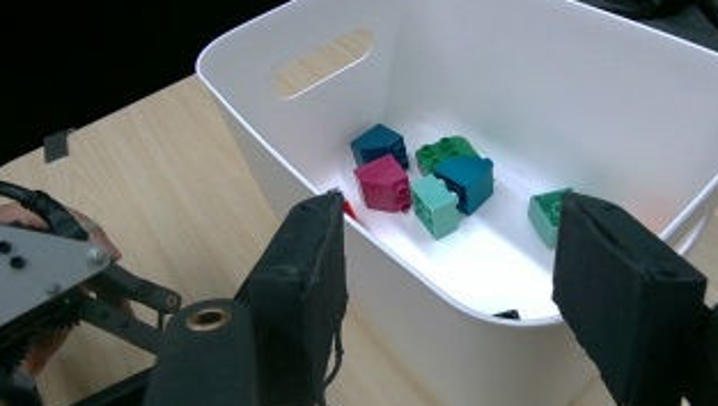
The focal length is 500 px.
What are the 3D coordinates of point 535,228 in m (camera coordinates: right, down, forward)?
(0.122, 0.018, 0.335)

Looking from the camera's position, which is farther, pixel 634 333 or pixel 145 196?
pixel 145 196

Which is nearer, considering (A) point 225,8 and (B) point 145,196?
(B) point 145,196

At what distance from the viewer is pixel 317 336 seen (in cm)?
7.9

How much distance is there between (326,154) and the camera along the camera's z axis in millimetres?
397

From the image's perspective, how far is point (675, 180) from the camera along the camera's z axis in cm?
25.7

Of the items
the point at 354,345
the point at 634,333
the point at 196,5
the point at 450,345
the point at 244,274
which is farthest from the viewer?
the point at 196,5

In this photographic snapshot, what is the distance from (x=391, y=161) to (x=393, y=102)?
0.07 m

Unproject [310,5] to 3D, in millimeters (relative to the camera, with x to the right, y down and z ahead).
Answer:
(-31, -128, 325)

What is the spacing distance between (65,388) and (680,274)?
1.227 feet

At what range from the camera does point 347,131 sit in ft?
1.31

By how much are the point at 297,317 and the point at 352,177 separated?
0.33 metres

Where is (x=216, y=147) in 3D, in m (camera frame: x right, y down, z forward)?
(-0.130, -0.051, 0.476)

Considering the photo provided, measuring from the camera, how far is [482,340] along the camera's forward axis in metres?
0.17

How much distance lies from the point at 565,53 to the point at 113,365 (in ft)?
1.14

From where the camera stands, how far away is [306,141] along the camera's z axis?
38.0 cm

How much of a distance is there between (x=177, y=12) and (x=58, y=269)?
0.79m

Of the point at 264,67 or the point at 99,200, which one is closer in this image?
the point at 264,67

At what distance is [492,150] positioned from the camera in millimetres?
383

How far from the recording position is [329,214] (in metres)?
0.09

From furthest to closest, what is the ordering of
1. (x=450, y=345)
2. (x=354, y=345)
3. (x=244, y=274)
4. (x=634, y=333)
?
(x=244, y=274) > (x=354, y=345) > (x=450, y=345) > (x=634, y=333)

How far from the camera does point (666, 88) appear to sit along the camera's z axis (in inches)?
9.46

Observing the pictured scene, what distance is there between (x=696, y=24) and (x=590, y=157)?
162.1cm
